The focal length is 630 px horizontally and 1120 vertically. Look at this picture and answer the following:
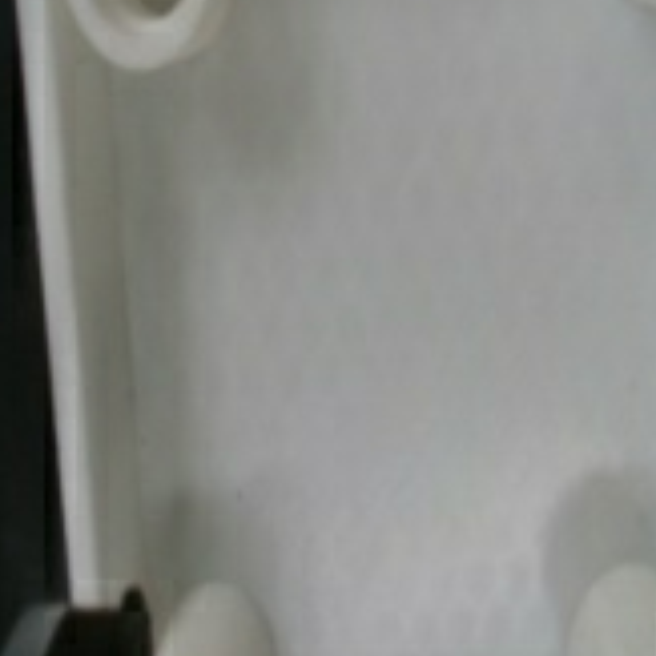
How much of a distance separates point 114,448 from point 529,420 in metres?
0.106

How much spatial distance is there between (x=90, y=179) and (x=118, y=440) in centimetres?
3.8

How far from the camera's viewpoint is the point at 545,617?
6.86 inches

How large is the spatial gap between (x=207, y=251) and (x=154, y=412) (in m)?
0.029

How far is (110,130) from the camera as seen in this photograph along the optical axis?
0.161 m

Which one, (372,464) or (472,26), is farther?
(372,464)

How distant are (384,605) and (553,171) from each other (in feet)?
0.265

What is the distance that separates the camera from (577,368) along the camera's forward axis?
16.2 centimetres

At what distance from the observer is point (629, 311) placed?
158 mm

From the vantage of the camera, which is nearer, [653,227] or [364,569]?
[653,227]

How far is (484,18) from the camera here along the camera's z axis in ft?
0.493

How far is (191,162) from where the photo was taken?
0.163 m

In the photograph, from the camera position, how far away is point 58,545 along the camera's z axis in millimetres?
185

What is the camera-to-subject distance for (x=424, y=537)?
17.4 cm

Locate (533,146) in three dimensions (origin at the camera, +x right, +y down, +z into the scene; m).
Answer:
(0.051, -0.025, 0.154)

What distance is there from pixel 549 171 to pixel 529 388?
0.032 m

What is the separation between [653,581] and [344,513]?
83 mm

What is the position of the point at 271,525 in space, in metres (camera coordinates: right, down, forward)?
(-0.015, 0.031, 0.177)

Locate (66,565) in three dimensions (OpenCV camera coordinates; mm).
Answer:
(-73, 38, 186)

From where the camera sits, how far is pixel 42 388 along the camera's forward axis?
177 mm

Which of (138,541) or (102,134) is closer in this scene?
(102,134)
